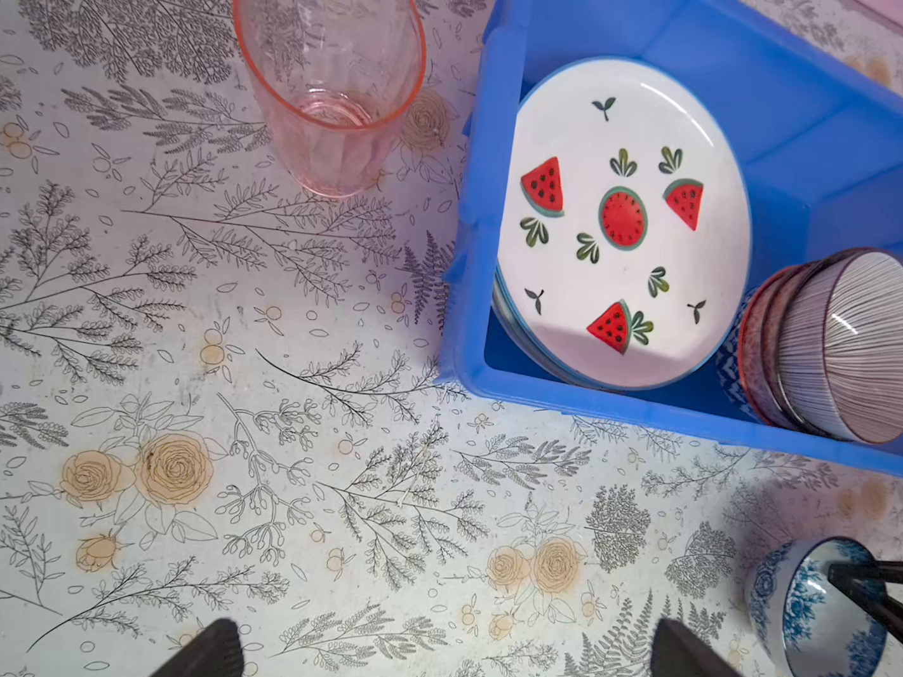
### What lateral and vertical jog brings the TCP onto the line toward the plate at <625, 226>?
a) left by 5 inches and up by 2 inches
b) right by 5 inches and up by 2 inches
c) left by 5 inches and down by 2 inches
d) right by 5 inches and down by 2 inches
b

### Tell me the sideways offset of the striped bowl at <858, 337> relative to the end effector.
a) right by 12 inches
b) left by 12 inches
a

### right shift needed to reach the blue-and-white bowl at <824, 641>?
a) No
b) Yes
b

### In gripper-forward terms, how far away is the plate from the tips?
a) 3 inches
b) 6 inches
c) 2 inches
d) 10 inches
d

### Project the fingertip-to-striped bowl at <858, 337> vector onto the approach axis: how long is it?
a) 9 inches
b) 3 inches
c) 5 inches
a

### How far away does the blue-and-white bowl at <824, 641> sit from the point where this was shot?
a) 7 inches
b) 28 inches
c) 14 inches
c

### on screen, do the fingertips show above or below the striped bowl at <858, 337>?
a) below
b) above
a

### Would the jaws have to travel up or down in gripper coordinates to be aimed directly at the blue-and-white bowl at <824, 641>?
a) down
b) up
a

